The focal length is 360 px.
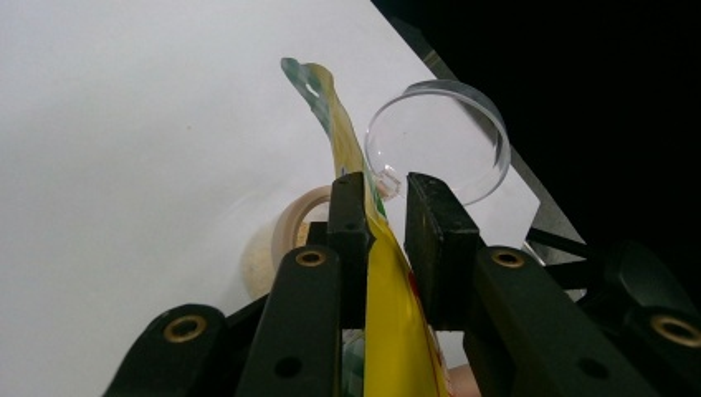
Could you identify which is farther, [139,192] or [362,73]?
[362,73]

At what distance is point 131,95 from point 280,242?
0.176 meters

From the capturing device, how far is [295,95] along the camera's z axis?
0.341 m

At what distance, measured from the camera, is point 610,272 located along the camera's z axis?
351 millimetres

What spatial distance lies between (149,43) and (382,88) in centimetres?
22.9

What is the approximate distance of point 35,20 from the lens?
9.90 inches

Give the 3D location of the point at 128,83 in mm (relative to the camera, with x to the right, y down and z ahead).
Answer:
(-168, -87, 270)

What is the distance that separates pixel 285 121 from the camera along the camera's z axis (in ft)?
1.077

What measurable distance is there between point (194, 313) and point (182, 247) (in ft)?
0.708

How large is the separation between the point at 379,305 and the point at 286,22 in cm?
35.4

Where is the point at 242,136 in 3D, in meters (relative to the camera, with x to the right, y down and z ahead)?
(-0.092, -0.053, 0.303)

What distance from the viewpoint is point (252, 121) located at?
12.26 inches

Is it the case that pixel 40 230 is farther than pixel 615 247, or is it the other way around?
pixel 615 247

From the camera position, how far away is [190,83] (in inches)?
11.58

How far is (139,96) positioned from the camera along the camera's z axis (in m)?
0.271

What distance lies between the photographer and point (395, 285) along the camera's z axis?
8.6 centimetres

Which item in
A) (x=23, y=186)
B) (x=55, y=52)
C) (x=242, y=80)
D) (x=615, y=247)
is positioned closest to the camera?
(x=23, y=186)
